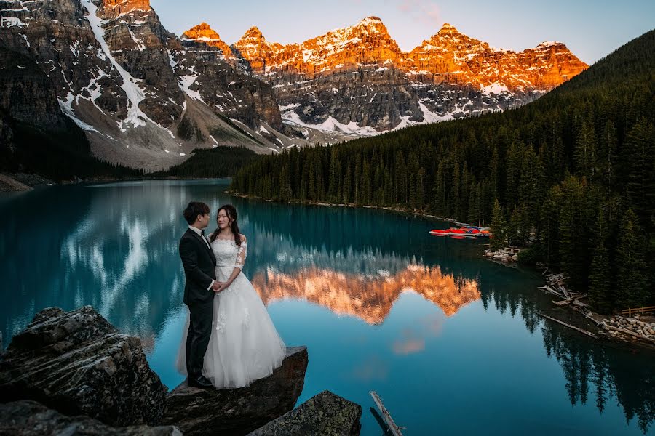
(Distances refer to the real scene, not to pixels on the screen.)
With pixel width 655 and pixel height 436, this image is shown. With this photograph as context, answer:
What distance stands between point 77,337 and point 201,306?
230 cm

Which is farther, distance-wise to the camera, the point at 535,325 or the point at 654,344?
the point at 535,325

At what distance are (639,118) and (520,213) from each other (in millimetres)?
27799

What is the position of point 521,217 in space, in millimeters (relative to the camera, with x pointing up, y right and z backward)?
(40, 21123, -45594)

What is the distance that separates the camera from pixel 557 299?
27094 millimetres

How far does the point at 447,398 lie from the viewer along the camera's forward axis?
15945 millimetres

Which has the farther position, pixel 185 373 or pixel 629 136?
pixel 629 136

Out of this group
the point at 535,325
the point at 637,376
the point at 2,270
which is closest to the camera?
the point at 637,376

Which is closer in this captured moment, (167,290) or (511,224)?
(167,290)

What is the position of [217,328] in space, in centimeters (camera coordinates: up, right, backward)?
(-236, -234, -889)

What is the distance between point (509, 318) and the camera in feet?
82.7

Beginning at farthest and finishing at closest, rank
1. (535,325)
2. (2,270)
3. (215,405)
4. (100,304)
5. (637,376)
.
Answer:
1. (2,270)
2. (100,304)
3. (535,325)
4. (637,376)
5. (215,405)

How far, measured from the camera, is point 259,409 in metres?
9.27

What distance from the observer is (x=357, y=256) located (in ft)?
148

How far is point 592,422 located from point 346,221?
58.0m

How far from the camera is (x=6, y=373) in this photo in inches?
227

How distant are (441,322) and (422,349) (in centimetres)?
464

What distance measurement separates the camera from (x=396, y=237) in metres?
55.2

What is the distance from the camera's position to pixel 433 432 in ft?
45.0

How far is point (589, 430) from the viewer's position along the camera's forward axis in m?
14.0

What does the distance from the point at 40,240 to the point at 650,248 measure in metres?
59.6

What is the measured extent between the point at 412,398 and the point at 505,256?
28134mm

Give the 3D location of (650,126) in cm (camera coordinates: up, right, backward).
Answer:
(970, 3428, -4447)
